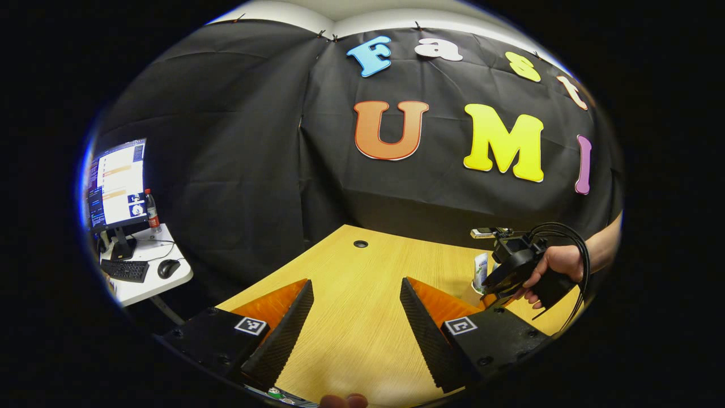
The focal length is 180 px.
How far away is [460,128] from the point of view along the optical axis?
1.723 feet

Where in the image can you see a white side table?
[158, 285]

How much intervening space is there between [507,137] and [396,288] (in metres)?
0.69

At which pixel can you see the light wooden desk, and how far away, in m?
(362, 340), 0.267 m

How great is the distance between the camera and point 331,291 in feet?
1.33

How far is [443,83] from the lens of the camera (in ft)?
1.61

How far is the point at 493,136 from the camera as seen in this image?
1.567 ft

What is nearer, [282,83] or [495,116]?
[495,116]

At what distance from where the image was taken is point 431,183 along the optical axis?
62.1cm

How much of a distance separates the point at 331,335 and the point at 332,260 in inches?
11.20

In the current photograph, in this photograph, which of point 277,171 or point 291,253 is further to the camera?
point 291,253

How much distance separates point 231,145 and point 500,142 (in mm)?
994

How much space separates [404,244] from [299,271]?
39.5cm

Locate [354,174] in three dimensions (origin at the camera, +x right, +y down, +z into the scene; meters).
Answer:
(-0.031, -0.164, 0.730)

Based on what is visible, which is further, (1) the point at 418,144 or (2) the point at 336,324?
(1) the point at 418,144

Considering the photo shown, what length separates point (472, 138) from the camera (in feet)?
1.70

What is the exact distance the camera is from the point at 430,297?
0.11 meters

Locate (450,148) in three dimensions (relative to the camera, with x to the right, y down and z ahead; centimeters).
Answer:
(31.4, -25.2, 56.4)

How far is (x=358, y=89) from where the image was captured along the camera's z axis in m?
0.63

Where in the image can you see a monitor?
(116, 181)
